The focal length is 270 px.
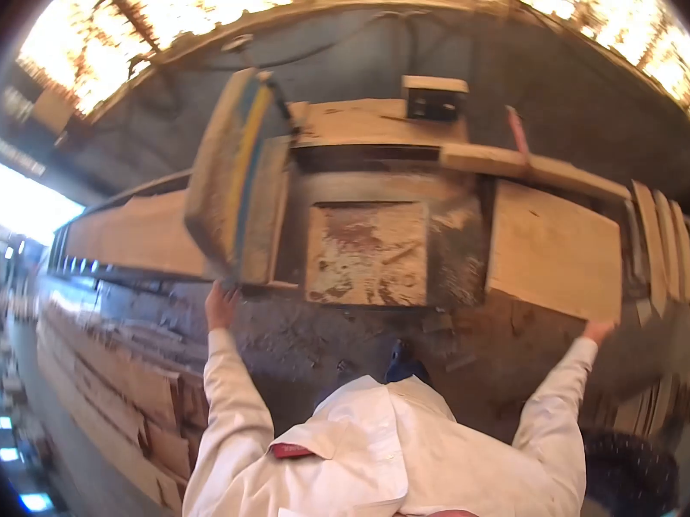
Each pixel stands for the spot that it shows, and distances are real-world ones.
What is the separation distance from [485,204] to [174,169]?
139.8 cm

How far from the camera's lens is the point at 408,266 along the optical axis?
66.0 cm

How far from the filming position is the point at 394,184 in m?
0.715

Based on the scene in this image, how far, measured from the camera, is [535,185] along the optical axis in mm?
574

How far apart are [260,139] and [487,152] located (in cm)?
57.9

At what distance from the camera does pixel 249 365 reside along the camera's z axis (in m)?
1.540

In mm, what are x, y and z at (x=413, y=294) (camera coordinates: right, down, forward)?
(172, 89, 644)

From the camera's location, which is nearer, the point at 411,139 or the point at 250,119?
the point at 250,119

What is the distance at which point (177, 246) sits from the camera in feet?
2.733

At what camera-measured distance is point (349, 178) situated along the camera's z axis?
2.527 ft

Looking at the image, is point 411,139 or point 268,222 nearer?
point 268,222

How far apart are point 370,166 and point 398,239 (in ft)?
0.848

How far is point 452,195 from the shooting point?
0.666m

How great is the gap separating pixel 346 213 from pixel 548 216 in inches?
22.40

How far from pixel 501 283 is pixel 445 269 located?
14.7 centimetres

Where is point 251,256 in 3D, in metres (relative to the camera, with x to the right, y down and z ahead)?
(-0.205, -0.006, 0.553)

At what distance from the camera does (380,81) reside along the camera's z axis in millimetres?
1180

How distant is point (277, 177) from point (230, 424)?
0.523 metres

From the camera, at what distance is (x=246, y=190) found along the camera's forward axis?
0.554 meters

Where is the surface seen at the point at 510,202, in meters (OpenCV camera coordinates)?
(0.437, -0.156, 0.591)
